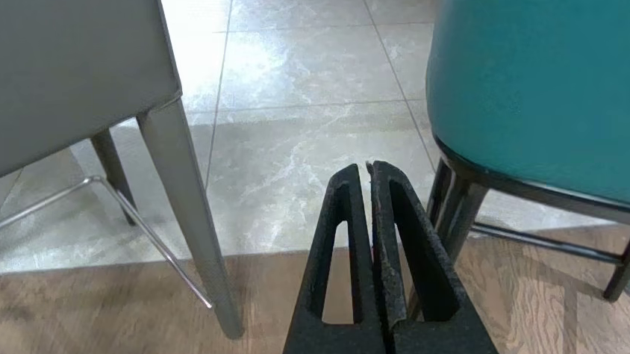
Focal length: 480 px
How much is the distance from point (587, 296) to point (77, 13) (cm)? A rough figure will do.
around 100 cm
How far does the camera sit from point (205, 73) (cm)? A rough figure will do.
around 169 cm
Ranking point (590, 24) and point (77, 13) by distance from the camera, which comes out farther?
point (77, 13)
